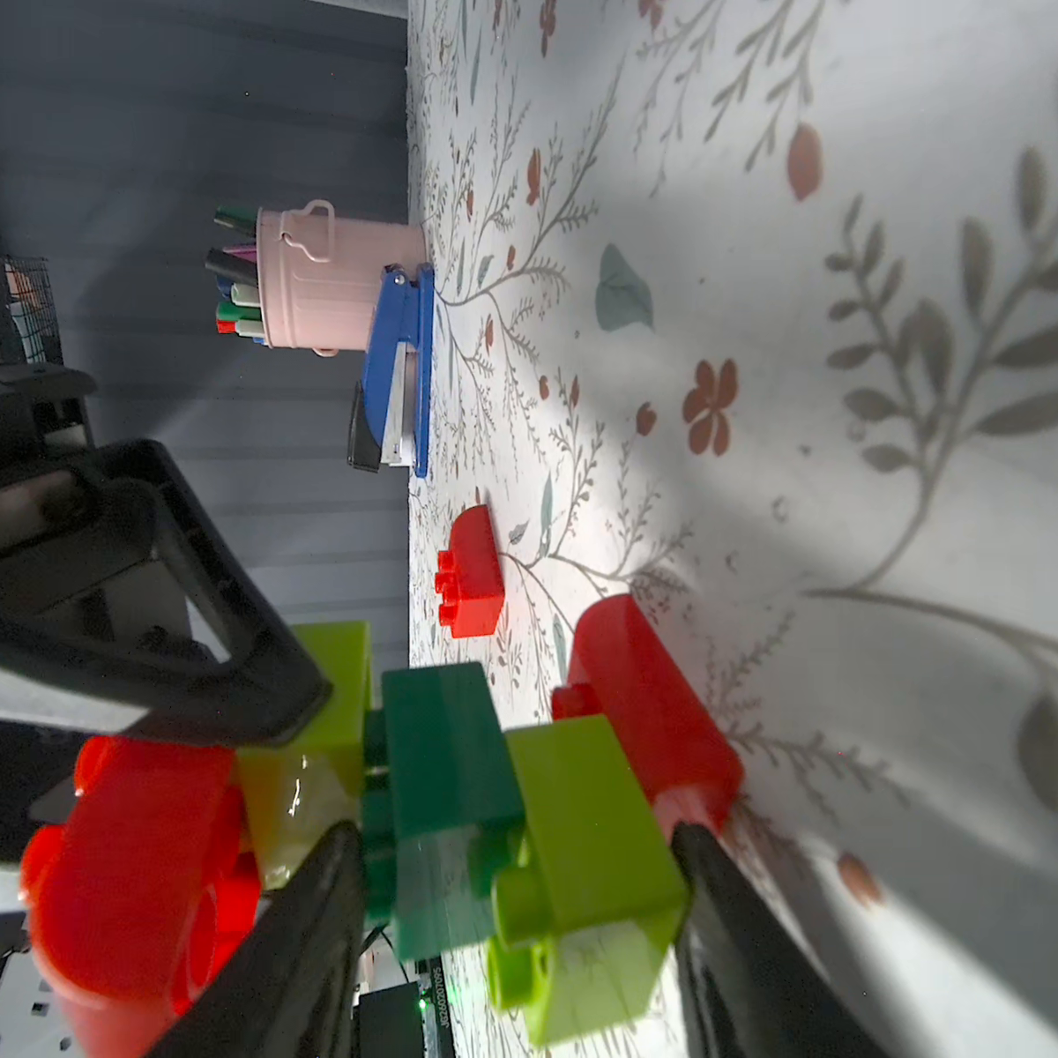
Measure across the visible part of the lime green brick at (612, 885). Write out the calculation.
Actual size ≈ 2.6 cm
Edges: (497, 876), (687, 891)
Apparent size = √((687 − 497)² + (891 − 876)²) = 191 px
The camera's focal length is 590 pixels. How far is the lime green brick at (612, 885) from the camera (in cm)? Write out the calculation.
Depth = focal length × actual size ÷ apparent size = 590 × 2.6 ÷ 191 = 8.0 cm
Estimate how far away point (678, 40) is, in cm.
10.4
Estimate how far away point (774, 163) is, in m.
0.08
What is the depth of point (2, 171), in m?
0.47
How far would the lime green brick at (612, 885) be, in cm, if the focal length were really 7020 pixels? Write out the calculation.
Depth = focal length × actual size ÷ apparent size = 7020 × 2.6 ÷ 191 = 95.6 cm
